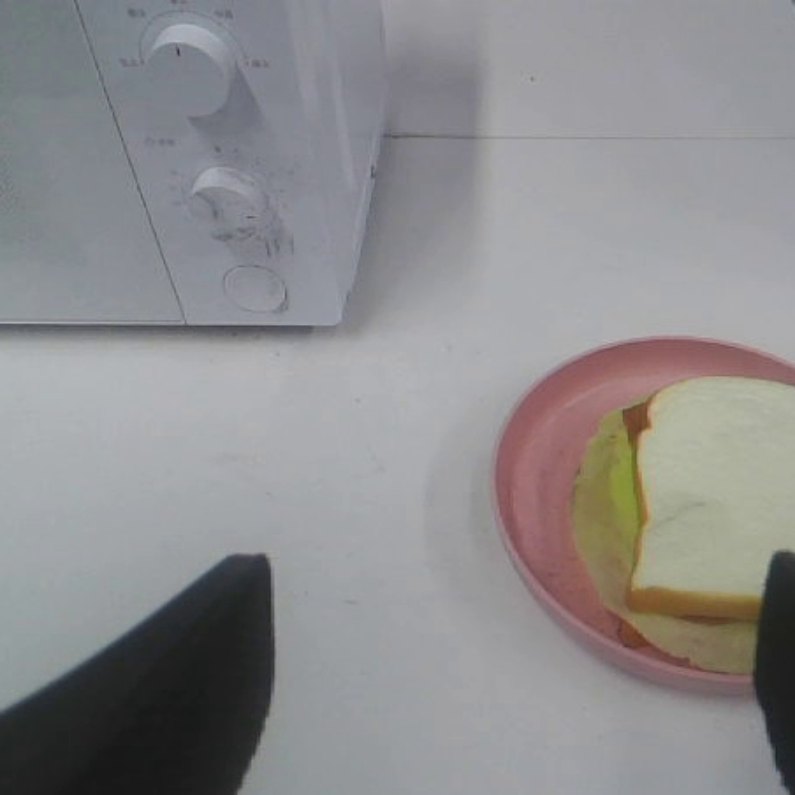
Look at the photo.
If the round button @ (255, 289) were shoved to the right across the picture, would it head toward the middle or the edge?
the middle
Suppose the gripper grabbed at its current spot and missed the round button @ (255, 289); from the camera's view, was the miss to the right or left of the round button @ (255, 289)?
right
